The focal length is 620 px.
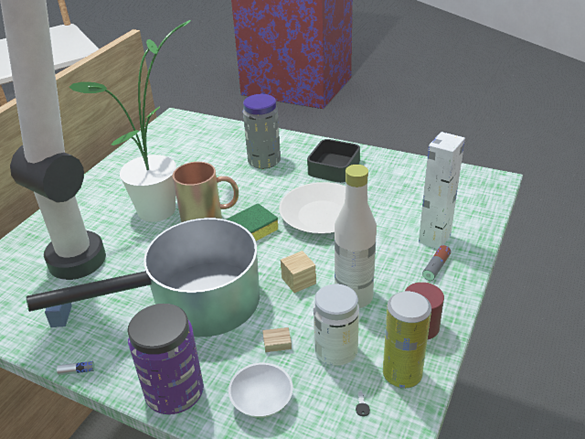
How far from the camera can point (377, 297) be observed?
964 mm

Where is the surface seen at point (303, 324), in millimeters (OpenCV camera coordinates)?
(17, 157, 925)

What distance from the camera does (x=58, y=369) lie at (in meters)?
0.86

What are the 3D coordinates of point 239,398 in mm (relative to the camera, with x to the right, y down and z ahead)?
(-70, 236, 813)

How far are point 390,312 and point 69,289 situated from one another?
0.43m

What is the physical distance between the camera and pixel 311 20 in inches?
104.54

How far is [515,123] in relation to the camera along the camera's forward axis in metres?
2.71

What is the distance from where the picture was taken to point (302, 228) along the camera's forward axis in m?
1.08

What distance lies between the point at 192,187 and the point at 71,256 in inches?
9.12

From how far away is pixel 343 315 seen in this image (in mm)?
799

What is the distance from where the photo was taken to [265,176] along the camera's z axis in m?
1.25

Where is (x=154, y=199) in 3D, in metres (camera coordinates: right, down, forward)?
(-0.248, -0.035, 1.103)

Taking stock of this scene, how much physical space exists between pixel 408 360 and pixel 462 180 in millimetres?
522

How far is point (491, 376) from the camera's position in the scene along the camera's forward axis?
165.2 centimetres

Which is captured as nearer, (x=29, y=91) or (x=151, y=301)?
(x=29, y=91)

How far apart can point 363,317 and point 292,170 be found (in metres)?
0.43

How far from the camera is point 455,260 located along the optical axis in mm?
1026

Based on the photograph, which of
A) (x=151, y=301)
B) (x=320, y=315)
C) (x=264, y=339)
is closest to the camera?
(x=320, y=315)

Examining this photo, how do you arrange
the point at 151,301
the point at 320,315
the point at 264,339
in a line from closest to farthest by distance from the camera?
the point at 320,315, the point at 264,339, the point at 151,301

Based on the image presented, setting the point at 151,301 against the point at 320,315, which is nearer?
the point at 320,315

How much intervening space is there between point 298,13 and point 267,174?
161.7 cm

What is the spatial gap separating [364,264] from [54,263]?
510 mm

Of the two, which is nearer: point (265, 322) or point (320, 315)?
point (320, 315)
